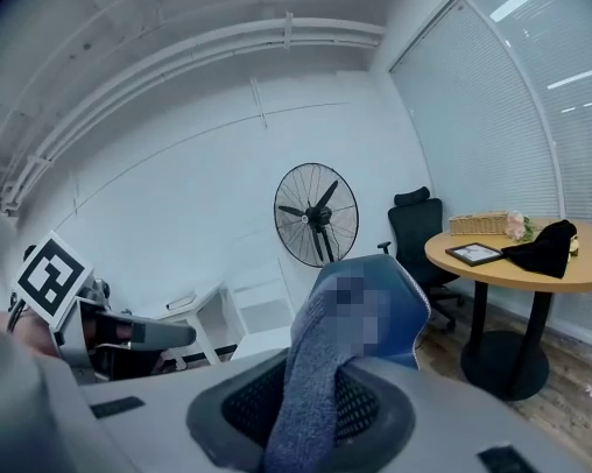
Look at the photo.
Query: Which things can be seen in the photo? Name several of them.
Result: Fan, black office chair, round table, basket, picture frame, blue-grey cloth
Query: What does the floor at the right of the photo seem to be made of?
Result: It seems to be made of wood or wood-look planks.
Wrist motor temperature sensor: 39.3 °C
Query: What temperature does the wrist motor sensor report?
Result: The wrist motor sensor reports 39.3 °C.
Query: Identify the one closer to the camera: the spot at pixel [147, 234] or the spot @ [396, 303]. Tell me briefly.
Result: The spot @ [396, 303] is the nearer one.
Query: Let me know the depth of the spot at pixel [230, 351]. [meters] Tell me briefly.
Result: That's 1.51 m.
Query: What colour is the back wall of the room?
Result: The back wall is white.
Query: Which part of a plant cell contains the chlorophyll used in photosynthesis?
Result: Chlorophyll is found in the chloroplasts.
